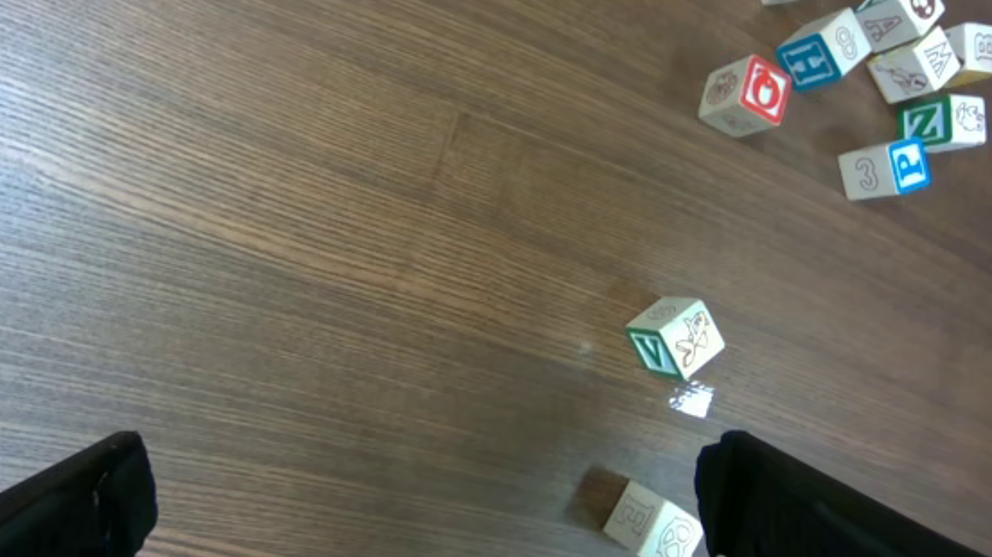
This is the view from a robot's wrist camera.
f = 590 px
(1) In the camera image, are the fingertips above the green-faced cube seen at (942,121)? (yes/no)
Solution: No.
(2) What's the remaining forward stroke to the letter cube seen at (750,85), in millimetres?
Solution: 242 mm more.
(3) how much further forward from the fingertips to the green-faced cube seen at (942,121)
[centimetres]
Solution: Approx. 28.7 cm.
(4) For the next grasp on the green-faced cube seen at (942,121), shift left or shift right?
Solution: Going by the photo, right.
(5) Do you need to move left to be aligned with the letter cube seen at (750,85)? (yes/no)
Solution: no
